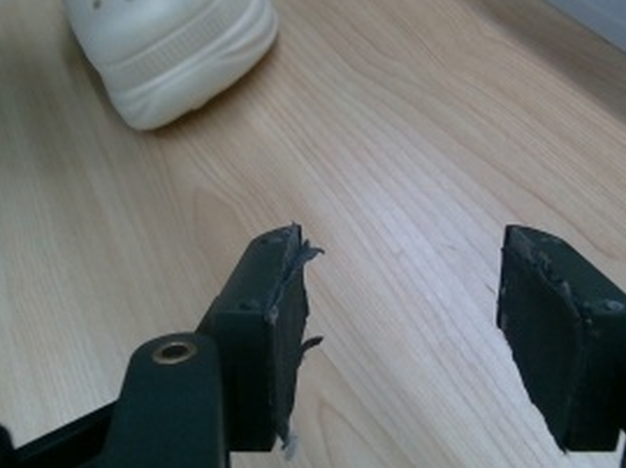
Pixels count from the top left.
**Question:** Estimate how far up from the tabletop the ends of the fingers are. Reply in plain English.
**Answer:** The drop is 3.6 inches.

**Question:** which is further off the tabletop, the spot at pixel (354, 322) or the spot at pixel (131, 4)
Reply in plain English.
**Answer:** The spot at pixel (131, 4) is higher.

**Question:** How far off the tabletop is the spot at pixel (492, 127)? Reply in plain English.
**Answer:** It's 0.0 inches up.

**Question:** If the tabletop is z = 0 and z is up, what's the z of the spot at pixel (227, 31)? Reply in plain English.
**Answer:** It's 1.3 inches up.

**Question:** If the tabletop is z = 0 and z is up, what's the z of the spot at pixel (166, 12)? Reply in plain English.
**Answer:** Its height is 2.2 inches.

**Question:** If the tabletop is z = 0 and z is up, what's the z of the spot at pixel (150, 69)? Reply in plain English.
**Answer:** It's 1.5 inches up.

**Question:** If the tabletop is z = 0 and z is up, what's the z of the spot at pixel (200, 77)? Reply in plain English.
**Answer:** Its height is 1.0 inches.

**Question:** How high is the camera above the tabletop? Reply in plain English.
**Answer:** It's 7.6 inches up.

